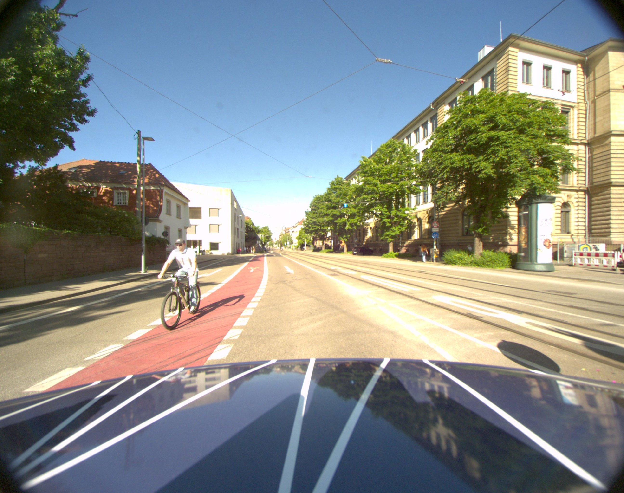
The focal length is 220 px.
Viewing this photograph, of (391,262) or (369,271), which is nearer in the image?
(369,271)

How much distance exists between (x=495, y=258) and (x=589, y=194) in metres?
16.5

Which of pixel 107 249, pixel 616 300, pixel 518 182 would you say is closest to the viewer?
pixel 616 300

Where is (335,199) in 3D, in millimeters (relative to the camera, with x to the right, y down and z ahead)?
(4087, -9074, 40677)

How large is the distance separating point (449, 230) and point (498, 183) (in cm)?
1257

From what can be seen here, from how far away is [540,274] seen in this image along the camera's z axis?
12420mm

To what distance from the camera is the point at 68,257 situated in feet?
36.4

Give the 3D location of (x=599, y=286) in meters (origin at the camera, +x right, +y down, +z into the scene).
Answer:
(12.13, 1.59, 9.29)

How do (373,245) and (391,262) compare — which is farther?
(373,245)

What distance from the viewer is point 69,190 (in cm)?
1317

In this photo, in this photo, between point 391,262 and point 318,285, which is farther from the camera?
point 391,262

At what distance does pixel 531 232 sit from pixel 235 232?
152ft

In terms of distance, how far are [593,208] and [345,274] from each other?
26223 mm

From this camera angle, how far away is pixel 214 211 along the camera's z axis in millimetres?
44764

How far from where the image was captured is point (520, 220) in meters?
13.5

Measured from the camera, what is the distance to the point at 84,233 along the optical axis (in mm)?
12573

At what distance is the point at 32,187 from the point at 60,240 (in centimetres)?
384

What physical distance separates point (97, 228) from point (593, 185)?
43.0m

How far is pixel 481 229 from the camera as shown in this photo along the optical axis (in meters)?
15.8

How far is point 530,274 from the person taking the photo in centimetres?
1230

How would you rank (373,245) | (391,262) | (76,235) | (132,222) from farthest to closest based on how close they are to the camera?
(373,245) > (391,262) > (132,222) > (76,235)

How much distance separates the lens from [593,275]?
468 inches

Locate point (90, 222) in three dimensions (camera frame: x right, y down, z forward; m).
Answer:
(-15.16, -1.82, 14.89)
